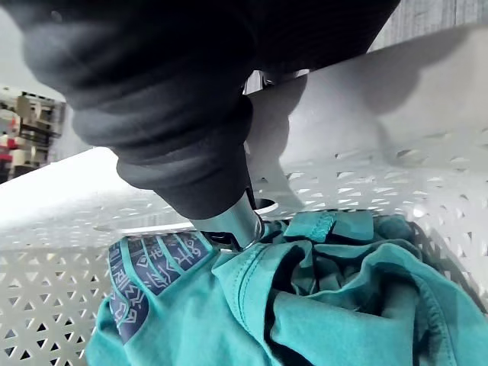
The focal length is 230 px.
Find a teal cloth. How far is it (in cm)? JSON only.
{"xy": [305, 305], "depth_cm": 9.7}
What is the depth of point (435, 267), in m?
0.123
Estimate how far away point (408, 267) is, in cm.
10.1
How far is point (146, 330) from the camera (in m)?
0.155
